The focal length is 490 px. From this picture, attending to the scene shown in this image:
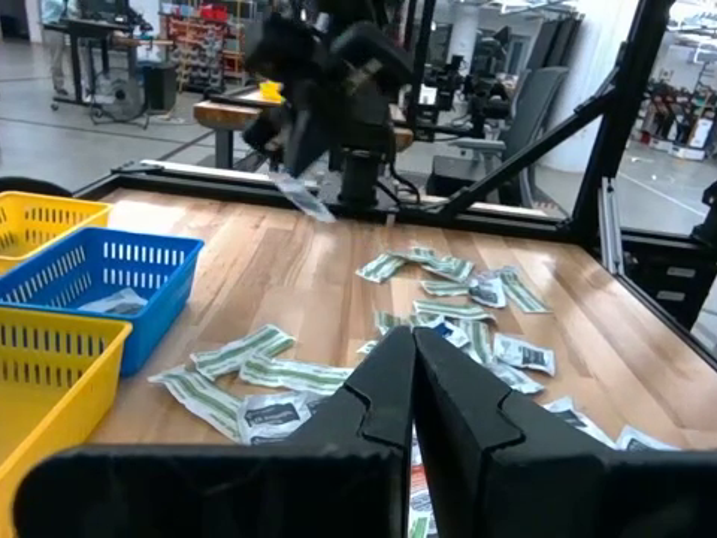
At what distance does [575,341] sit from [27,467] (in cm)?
45.1

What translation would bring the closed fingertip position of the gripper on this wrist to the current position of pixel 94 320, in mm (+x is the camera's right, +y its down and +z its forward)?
(-181, 13, 203)

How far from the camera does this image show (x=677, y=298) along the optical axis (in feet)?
2.59

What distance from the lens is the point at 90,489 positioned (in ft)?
0.11

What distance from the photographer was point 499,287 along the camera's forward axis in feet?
1.87

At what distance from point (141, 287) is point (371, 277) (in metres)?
0.24

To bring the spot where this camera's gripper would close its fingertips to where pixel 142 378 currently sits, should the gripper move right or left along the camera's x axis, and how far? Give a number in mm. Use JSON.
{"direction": "left", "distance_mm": 169}

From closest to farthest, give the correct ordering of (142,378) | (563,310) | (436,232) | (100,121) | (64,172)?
(142,378) → (563,310) → (436,232) → (64,172) → (100,121)

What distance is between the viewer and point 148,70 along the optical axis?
438.8 cm

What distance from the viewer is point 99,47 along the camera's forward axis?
4480 millimetres

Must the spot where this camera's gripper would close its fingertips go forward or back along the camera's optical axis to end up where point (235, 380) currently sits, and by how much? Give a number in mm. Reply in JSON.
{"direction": "forward", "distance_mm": 255}

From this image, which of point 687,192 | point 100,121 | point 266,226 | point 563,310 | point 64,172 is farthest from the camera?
point 100,121

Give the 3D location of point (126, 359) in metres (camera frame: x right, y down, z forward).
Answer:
(-0.162, 0.063, 0.339)

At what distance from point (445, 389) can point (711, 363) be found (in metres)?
0.52

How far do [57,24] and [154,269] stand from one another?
5108 millimetres

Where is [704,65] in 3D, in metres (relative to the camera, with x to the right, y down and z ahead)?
(2.680, -1.579, 3.669)

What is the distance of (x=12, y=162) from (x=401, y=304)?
3.64 metres

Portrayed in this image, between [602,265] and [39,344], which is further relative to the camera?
[602,265]

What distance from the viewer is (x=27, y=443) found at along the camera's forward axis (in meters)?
0.22

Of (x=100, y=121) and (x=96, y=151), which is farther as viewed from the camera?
(x=100, y=121)

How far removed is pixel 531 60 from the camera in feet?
12.21

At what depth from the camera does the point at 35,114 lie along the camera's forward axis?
4389 mm

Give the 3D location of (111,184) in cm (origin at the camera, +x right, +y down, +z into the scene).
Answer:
(-36.7, -12.5, 72.3)

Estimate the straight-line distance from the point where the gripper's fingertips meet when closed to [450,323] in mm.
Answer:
373

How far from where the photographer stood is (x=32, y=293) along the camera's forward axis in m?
0.37

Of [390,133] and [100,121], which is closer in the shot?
[390,133]

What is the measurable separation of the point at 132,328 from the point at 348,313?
21.6 cm
